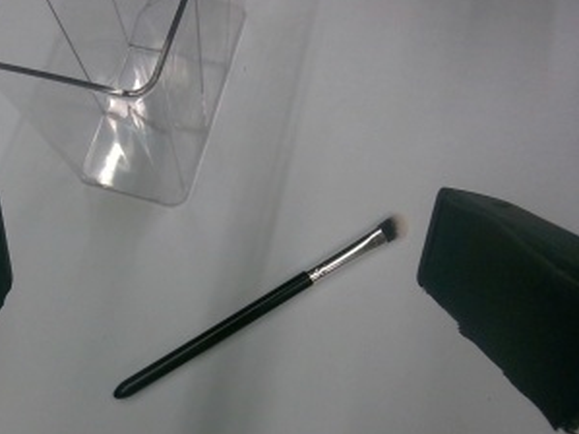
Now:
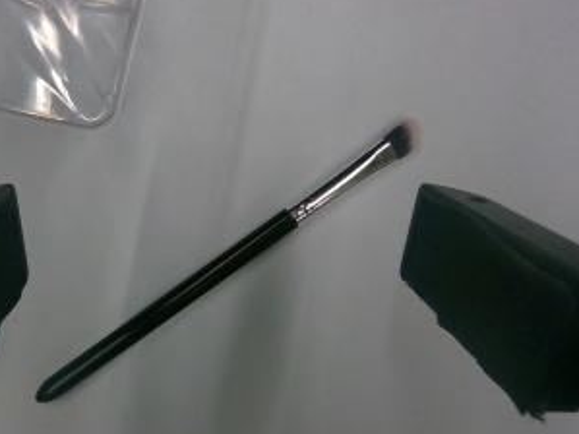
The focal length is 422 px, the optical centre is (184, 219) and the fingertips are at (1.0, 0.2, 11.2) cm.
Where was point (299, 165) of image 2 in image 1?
[316, 241]
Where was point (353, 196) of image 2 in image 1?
[355, 265]
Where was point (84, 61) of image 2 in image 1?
[174, 159]
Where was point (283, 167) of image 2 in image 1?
[304, 241]
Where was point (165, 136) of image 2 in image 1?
[222, 215]
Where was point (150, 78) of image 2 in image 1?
[214, 175]
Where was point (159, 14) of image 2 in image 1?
[223, 134]
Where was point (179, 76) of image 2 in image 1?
[234, 175]
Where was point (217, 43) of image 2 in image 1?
[262, 155]
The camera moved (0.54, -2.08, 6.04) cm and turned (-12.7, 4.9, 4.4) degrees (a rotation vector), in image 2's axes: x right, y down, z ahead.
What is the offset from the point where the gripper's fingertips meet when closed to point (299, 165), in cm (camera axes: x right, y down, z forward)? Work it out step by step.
Same point in image 1: (316, 241)
Lens distortion: small
Corrected for the turn = (316, 241) rotated by (12.7, -4.9, -4.4) degrees = (277, 139)
Parallax in y = 139 − 165 = -26 px
Pixels from centre = 139 − 219 = -80 px
Depth = (focal length × move down − pixels from centre × move ahead) ÷ parallax = (422 × (-2.08) − (-80) × 6.04) ÷ (-26) = (-877.76 − (-483.2)) ÷ (-26) = -394.56 ÷ (-26) = 15.2 cm
Right of the camera = (x − centre x) × depth ÷ focal length = (299 − 184) × 15.2 ÷ 422 = 4.1 cm
Down from the camera = (y − centre y) × depth ÷ focal length = (165 − 219) × 15.2 ÷ 422 = -1.9 cm
Offset = (right, down, depth) − fingertips = (4.1, -1.9, 15.2) − (1.0, 0.2, 11.2) = (3.1, -2.1, 4.0) cm
Between the fingers? no
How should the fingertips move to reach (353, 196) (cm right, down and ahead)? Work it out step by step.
Same point in image 1: (355, 265)
Lens distortion: small
Corrected for the turn = (355, 265) rotated by (12.7, -4.9, -4.4) degrees = (314, 160)
Parallax in x = 314 − 353 = -39 px
Pixels from centre = 314 − 184 = 130 px
Depth = (focal length × move right − pixels from centre × move ahead) ÷ parallax = (422 × 0.54 − 130 × 6.04) ÷ (-39) = (227.88 − 785.2) ÷ (-39) = -557.32 ÷ (-39) = 14.3 cm
Right of the camera = (x − centre x) × depth ÷ focal length = (353 − 184) × 14.3 ÷ 422 = 5.7 cm
Down from the camera = (y − centre y) × depth ÷ focal length = (196 − 219) × 14.3 ÷ 422 = -0.8 cm
Offset = (right, down, depth) − fingertips = (5.7, -0.8, 14.3) − (1.0, 0.2, 11.2) = (4.7, -1.0, 3.1) cm
Between the fingers? no
